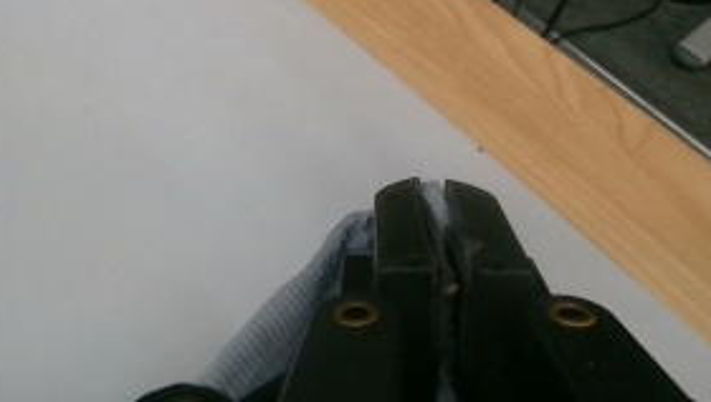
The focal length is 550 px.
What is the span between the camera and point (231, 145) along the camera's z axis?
0.776ft

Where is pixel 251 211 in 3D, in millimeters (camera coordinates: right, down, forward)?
(-41, 4, 222)

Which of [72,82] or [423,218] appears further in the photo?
[72,82]

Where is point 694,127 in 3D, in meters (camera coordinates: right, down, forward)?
(0.671, -0.145, 1.057)

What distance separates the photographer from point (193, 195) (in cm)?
22.4

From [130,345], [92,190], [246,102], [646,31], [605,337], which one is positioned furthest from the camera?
[646,31]

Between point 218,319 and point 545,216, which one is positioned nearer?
point 218,319

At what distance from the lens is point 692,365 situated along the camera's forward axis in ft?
0.66

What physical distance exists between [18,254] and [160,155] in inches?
2.49

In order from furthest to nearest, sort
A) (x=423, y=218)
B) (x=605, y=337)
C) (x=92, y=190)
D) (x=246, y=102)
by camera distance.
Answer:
(x=246, y=102), (x=92, y=190), (x=423, y=218), (x=605, y=337)

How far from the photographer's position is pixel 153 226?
8.51 inches

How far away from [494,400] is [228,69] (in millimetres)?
214

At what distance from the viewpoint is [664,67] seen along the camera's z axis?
1132 millimetres

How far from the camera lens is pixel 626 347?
0.06m

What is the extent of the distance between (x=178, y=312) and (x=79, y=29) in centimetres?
15.3

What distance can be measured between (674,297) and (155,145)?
0.23 meters

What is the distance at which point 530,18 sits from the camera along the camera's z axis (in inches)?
46.15

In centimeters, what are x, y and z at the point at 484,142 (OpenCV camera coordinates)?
(6.3, -2.9, 26.7)

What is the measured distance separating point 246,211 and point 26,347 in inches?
3.49

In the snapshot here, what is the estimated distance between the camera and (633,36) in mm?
1168

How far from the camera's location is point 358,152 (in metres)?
0.24

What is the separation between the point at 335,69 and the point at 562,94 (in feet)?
0.40

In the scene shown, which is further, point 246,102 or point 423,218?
point 246,102
